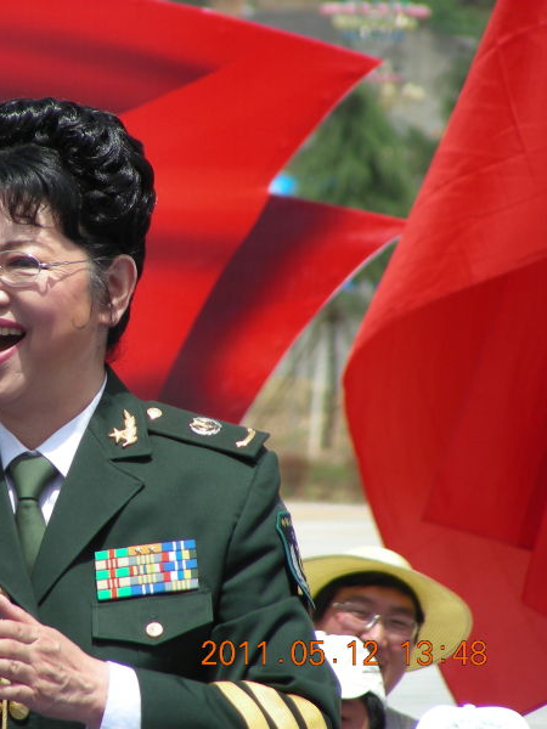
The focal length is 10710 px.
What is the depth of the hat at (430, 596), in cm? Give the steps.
Edge pixels: (308, 556), (446, 659)
Actual span ~ 25.6 cm
Span in pixels = sqrt((446 - 308)**2 + (659 - 556)**2) = 172 px
Distance from the camera = focal length * actual span / span in pixels = 10710 * 25.6 / 172 = 1594.0 cm
